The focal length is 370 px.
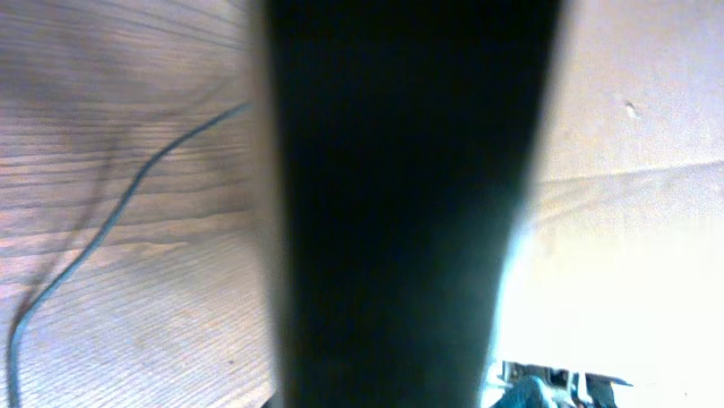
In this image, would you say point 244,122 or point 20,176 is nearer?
point 20,176

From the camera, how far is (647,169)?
650 millimetres

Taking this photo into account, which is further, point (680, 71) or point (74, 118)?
point (680, 71)

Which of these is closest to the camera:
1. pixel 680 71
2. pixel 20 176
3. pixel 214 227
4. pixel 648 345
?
pixel 20 176

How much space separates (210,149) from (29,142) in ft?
0.456

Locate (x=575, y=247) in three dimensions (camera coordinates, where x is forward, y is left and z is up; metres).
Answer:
(0.737, -0.424, -0.087)

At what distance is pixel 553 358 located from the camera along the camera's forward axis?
799mm

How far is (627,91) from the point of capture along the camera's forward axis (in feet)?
2.116

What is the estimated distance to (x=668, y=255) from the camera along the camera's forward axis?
65.7 cm

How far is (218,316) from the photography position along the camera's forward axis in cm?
35.7

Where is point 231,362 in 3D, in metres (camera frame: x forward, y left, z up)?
(0.363, 0.133, -0.156)

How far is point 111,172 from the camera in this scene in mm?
291

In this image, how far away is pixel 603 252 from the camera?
2.333ft

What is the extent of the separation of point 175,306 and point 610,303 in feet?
2.531

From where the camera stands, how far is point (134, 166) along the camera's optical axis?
30.5 cm

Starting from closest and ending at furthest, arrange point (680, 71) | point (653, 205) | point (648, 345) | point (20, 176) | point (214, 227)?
point (20, 176) < point (214, 227) < point (680, 71) < point (653, 205) < point (648, 345)

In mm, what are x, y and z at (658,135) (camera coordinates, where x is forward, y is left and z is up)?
(633, -512, 120)

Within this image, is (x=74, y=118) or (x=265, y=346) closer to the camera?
(x=74, y=118)

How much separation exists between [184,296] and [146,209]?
0.085m

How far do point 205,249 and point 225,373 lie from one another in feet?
0.403

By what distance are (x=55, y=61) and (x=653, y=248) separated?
0.874 m

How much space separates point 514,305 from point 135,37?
2.720ft

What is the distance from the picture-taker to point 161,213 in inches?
12.60
